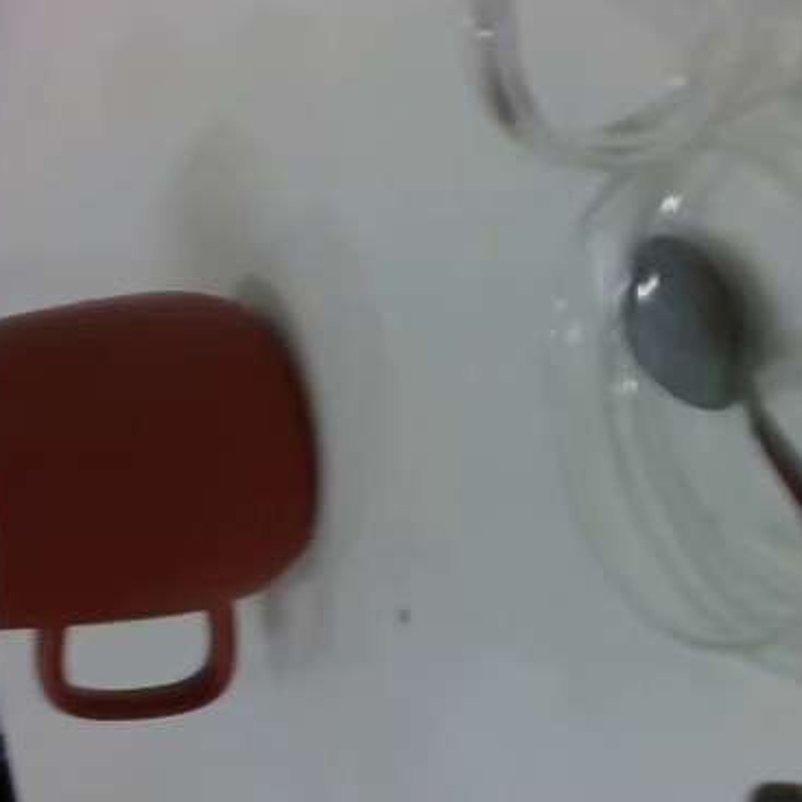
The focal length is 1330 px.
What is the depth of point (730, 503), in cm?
22.4
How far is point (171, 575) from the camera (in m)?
0.36
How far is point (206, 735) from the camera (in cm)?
50.7
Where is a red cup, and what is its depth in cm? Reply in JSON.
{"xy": [123, 444], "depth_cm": 33.9}
